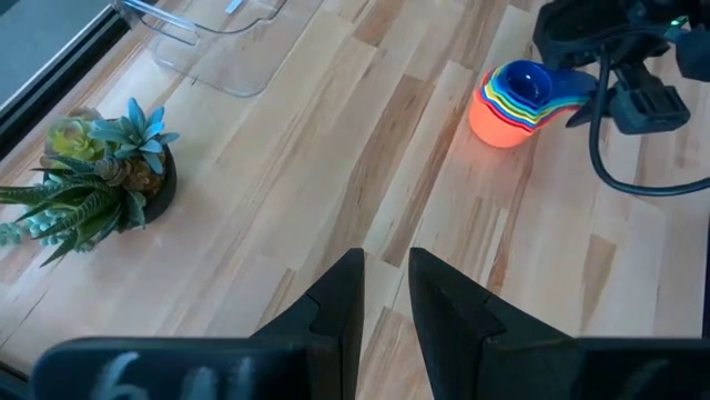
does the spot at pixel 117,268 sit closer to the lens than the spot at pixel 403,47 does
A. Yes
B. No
A
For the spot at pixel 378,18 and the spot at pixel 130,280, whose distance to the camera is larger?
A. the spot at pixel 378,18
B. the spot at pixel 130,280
A
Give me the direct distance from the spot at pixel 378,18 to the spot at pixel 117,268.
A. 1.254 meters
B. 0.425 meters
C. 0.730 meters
B
